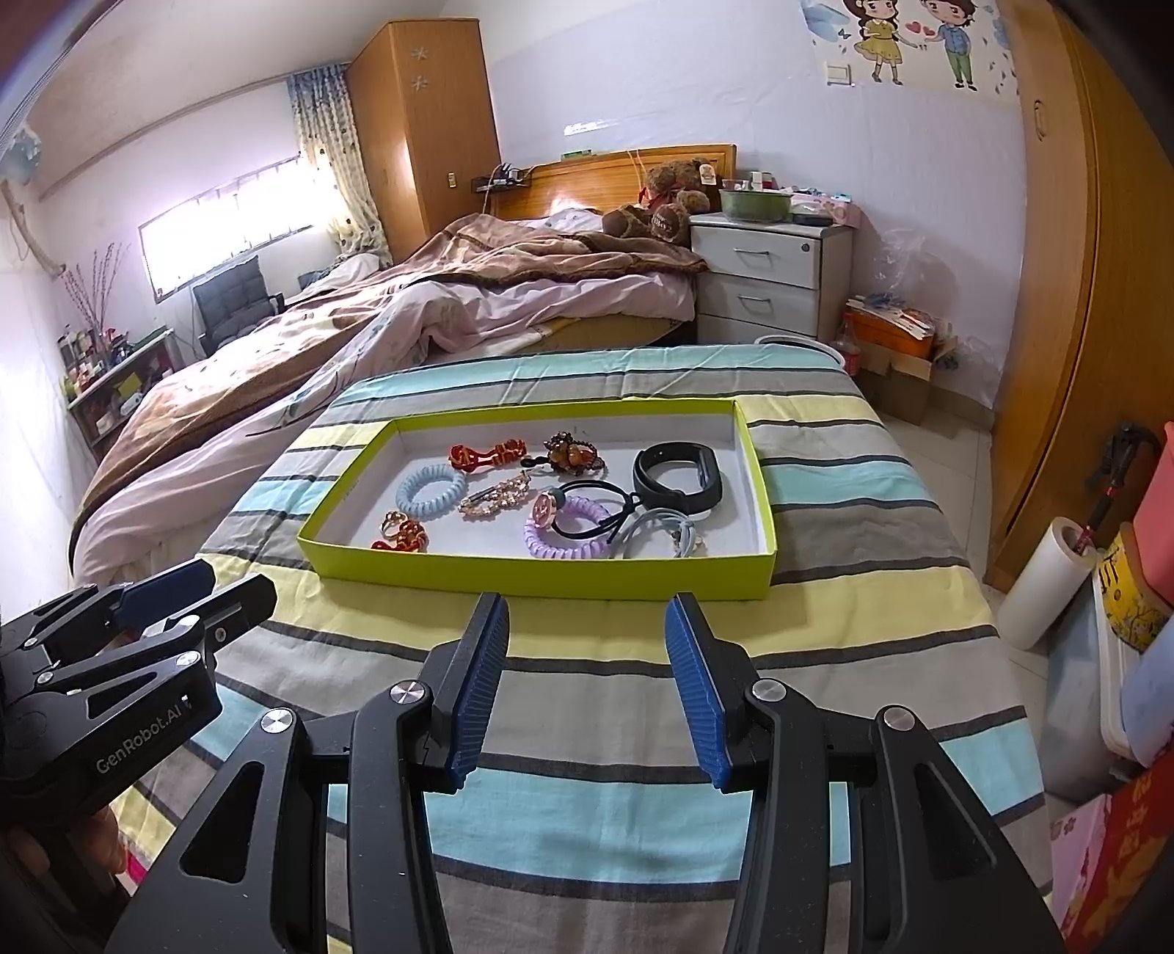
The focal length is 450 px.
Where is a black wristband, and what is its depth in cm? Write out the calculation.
Location: (654, 494)
Edges: (633, 478), (720, 478)
Apparent span = 720 - 633 = 87 px
Real span ≈ 5.3 cm
Distance = focal length * real span / apparent span = 450 * 5.3 / 87 = 27.4 cm
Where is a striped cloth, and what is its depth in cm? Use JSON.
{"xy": [588, 833], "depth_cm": 13.6}
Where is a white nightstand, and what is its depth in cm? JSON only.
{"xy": [784, 276], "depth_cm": 102.1}
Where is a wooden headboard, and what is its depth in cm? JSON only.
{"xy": [609, 180], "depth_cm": 162.2}
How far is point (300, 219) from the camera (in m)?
2.051
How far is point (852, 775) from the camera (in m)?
0.060
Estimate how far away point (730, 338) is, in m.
1.256
